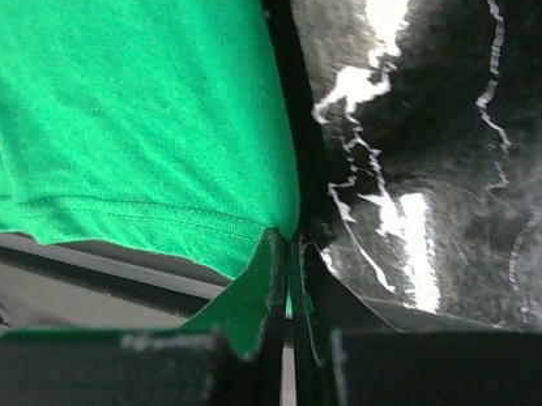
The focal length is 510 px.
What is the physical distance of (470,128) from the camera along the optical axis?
108 mm

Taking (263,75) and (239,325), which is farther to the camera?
(263,75)

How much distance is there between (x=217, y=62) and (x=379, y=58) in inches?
1.50

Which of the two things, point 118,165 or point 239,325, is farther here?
point 118,165

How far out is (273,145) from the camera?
0.13 meters

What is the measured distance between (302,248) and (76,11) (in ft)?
0.28

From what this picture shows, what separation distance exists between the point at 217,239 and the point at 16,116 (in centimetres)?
8.6

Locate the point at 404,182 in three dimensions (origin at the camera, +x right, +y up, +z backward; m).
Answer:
(0.033, 0.005, -0.126)

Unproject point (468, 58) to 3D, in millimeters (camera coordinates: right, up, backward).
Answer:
(39, 29, -97)

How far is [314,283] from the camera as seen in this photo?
0.10 metres

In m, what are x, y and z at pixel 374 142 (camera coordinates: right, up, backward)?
(0.025, 0.015, -0.123)

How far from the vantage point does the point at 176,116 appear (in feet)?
0.47

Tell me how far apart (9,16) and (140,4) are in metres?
0.05

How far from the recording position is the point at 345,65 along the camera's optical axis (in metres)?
0.11

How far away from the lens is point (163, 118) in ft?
0.48

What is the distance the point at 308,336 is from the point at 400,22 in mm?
63

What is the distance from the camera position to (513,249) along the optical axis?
12.4 cm

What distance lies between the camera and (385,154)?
12.3 cm

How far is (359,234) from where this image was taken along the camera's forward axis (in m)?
0.15

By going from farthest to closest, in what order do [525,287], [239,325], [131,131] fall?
[131,131] → [525,287] → [239,325]

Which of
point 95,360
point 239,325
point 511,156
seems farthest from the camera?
point 511,156

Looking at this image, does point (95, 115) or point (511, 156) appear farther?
point (95, 115)

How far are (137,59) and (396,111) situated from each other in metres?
0.07
